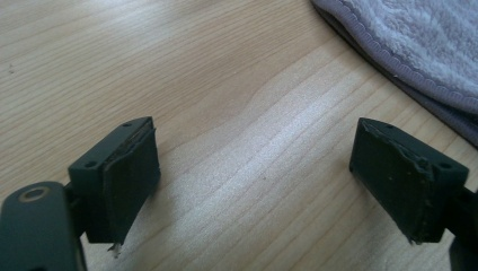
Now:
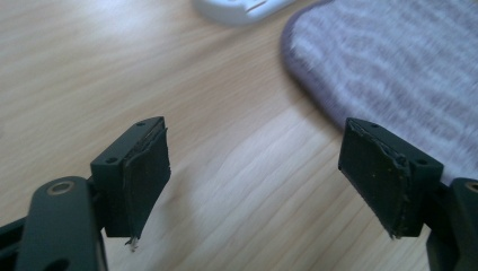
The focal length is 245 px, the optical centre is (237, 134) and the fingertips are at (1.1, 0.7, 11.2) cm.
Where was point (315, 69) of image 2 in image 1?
[349, 2]
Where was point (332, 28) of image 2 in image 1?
out of view
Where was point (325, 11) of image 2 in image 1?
out of view
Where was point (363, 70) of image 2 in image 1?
[403, 3]
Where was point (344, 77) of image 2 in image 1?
[382, 11]
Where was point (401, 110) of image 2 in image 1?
[450, 41]
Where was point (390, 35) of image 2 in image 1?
out of view
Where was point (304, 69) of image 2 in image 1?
[338, 2]
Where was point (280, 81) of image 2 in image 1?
[308, 21]
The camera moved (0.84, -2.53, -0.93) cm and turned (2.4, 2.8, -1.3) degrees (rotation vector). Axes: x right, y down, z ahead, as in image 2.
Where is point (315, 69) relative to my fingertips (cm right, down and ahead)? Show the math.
Same point in image 1: (349, 2)
Lens distortion: small
Corrected for the turn = (349, 2) rotated by (-2.4, -2.8, 1.3) degrees = (335, 20)
Disparity in y = 20 - 69 = -49 px
Pixels from centre = 20 - 134 = -114 px
Depth = (focal length * move down - pixels from centre * move ahead) / disparity = (245 * (-2.53) - (-114) * (-0.93)) / (-49) = (-619.85 - 106.02) / (-49) = -725.87 / (-49) = 14.8 cm
Right of the camera = (x - centre x) * depth / focal length = (315 - 237) * 14.8 / 245 = 4.7 cm
Down from the camera = (y - centre y) * depth / focal length = (69 - 134) * 14.8 / 245 = -3.9 cm
Offset = (right, down, depth) - fingertips = (4.7, -3.9, 14.8) - (1.1, 0.7, 11.2) = (3.6, -4.6, 3.6) cm
If I closed now, would that point be between the fingertips? no
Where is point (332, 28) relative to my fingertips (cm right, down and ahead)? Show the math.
Same point in image 1: out of view, so can't triangulate
Estimated depth: about 16.0 cm
Right of the camera = (x - centre x) * depth / focal length = (332 - 237) * 16.0 / 245 = 6.2 cm
Down from the camera = (y - centre y) * depth / focal length = (28 - 134) * 16.0 / 245 = -6.9 cm
Offset = (right, down, depth) - fingertips = (6.2, -6.9, 16.0) - (1.1, 0.7, 11.2) = (5.1, -7.6, 4.8) cm
If I closed now, would that point be between the fingertips? no
